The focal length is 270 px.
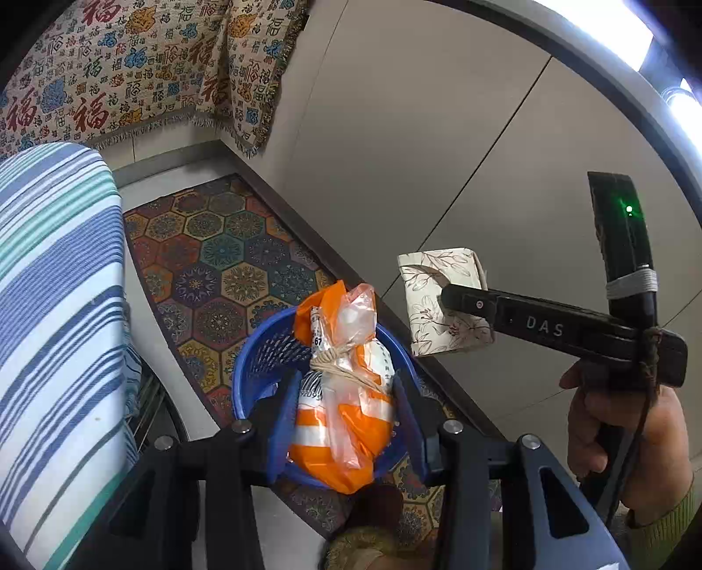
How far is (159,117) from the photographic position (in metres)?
0.56

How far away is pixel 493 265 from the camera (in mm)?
406

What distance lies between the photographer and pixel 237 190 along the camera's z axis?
2.784 ft

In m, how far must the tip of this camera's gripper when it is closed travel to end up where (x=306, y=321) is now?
0.03

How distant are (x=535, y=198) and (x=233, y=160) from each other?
1046mm

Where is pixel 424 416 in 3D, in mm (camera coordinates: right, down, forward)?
(26, 38, 81)

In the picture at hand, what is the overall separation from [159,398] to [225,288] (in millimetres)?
328

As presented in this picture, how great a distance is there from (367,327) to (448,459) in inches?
2.93

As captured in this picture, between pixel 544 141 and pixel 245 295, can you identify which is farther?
pixel 245 295

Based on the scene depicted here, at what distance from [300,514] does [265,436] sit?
508mm

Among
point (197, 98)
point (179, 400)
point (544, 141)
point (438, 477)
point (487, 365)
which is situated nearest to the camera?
point (438, 477)

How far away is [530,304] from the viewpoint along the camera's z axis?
10.6cm

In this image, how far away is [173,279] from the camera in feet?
1.92

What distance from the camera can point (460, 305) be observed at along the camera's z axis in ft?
0.57

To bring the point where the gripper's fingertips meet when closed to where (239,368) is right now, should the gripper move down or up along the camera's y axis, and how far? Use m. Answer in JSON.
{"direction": "down", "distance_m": 0.043}

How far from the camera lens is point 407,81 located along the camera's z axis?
336 millimetres

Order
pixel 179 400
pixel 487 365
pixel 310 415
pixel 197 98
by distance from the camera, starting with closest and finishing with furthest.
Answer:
pixel 310 415 < pixel 179 400 < pixel 487 365 < pixel 197 98

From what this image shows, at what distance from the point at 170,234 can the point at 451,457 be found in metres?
0.84

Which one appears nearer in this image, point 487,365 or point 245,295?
point 487,365

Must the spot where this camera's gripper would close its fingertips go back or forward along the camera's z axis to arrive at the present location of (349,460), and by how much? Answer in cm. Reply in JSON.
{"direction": "back", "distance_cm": 3.9}

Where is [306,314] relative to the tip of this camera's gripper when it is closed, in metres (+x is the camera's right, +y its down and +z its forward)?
(-0.020, -0.029, 0.005)

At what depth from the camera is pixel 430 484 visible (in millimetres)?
62

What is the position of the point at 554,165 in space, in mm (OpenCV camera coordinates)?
(298, -197, 257)

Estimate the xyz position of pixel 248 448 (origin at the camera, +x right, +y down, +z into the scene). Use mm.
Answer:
(-28, 42, 66)

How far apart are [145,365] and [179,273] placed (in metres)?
0.26

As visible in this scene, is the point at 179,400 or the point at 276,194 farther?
the point at 276,194

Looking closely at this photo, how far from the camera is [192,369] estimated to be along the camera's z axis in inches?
19.46
